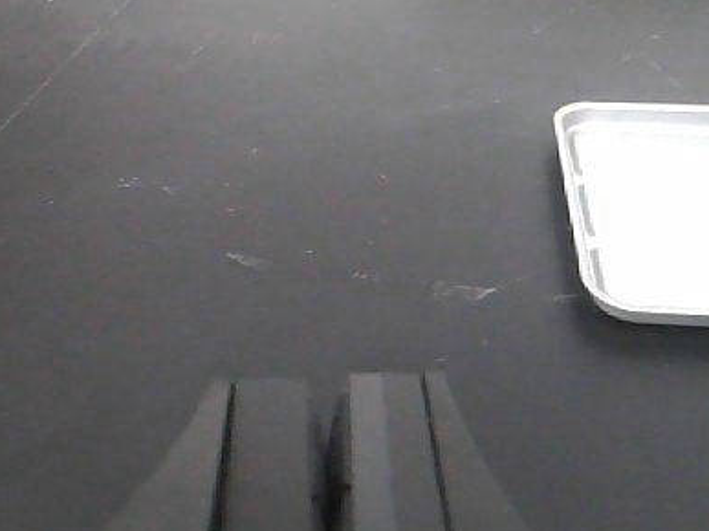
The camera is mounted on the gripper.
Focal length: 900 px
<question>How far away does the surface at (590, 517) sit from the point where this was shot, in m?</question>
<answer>about 0.261 meters</answer>
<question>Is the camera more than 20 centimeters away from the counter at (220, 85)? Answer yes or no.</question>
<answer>yes</answer>
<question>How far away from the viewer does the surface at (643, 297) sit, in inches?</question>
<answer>about 13.0 inches</answer>
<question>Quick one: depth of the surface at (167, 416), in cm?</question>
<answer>about 28.9 centimeters</answer>
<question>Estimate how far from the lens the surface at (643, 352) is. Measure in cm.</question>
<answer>about 31.2 centimeters</answer>
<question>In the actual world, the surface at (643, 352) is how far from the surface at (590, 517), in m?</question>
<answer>about 0.073 meters</answer>
